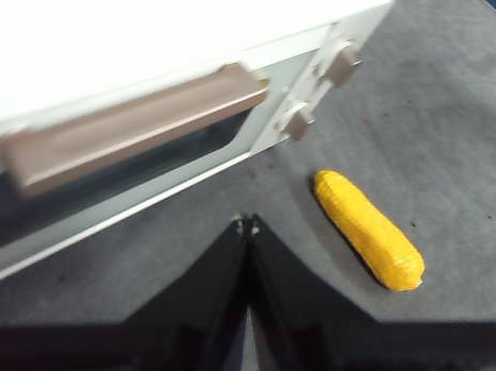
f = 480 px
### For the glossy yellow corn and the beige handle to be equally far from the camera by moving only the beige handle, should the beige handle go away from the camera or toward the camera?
away from the camera

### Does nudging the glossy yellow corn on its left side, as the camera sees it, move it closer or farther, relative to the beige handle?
farther

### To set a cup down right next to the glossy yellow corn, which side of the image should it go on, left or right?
right

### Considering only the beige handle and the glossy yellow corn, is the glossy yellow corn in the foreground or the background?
the background

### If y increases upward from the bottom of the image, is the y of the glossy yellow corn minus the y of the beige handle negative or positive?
negative

